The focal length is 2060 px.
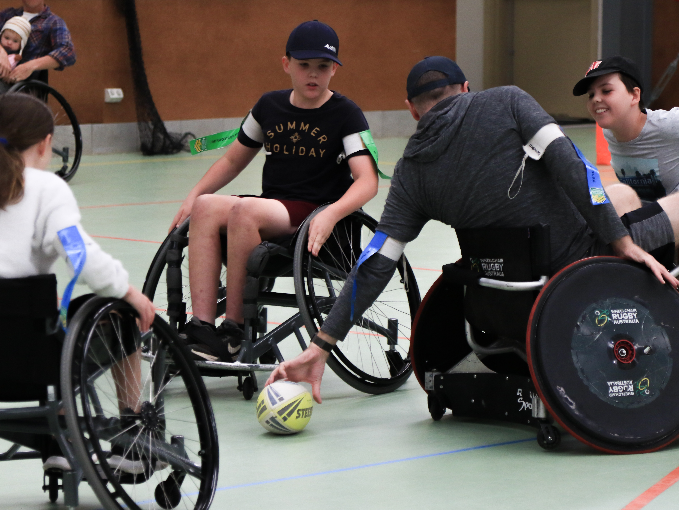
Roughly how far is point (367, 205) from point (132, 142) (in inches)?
299

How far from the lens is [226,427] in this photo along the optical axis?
5240mm

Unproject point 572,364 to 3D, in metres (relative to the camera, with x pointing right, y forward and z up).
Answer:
(0.52, 4.56, -0.24)

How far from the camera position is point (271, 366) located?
5.59m

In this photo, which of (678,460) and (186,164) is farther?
(186,164)

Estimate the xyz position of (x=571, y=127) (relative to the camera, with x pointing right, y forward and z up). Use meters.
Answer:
(3.06, 27.14, 1.68)

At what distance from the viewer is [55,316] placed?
3.59 metres

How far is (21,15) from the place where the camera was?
14.7 metres

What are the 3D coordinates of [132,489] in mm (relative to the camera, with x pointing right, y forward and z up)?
(-422, 4205, -477)

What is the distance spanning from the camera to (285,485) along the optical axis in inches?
171

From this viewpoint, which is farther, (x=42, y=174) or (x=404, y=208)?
(x=404, y=208)

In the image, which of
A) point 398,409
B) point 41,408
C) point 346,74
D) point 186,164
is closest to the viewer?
point 41,408

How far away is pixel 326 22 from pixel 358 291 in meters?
19.0

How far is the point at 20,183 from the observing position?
361 cm

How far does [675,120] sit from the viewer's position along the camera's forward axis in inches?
228

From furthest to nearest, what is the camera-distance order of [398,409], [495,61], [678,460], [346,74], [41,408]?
[495,61] → [346,74] → [398,409] → [678,460] → [41,408]

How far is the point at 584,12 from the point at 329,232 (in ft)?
76.8

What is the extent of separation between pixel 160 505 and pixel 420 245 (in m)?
6.91

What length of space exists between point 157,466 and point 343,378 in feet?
6.08

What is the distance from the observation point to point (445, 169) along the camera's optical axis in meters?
4.90

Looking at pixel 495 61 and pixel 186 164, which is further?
pixel 495 61

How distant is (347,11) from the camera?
23.9 metres

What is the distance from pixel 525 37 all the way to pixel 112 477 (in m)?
26.9
